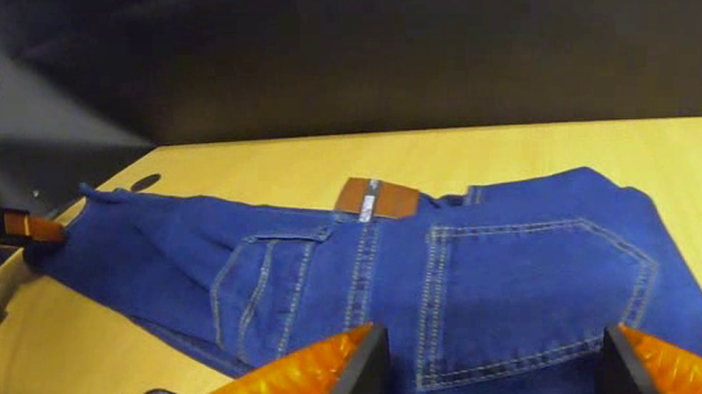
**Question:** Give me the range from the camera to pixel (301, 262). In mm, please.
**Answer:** 255 mm

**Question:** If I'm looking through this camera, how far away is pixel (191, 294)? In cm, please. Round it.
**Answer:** 28 cm

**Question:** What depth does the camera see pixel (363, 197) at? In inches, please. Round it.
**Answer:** 13 in

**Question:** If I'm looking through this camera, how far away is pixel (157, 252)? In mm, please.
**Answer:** 329 mm

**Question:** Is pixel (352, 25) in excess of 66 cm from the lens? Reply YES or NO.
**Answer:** NO

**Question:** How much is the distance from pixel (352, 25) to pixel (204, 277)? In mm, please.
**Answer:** 308 mm

